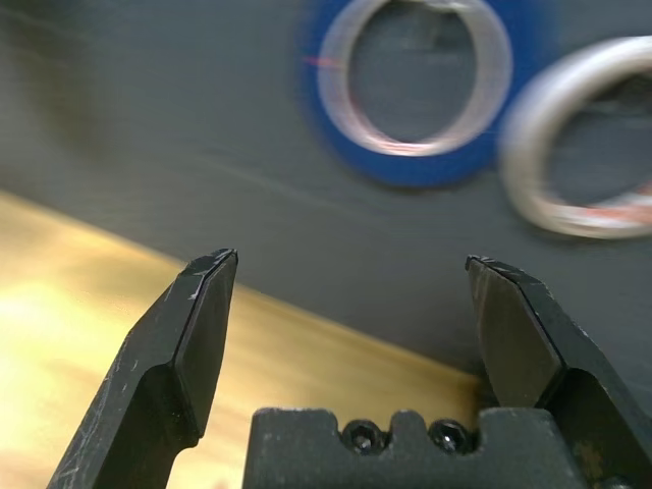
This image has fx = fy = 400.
pixel (x=592, y=201) observed depth - 0.207 metres
distance pixel (x=592, y=201) to pixel (x=82, y=398) - 0.348 metres
pixel (x=326, y=281) z distance from camera - 0.324 metres
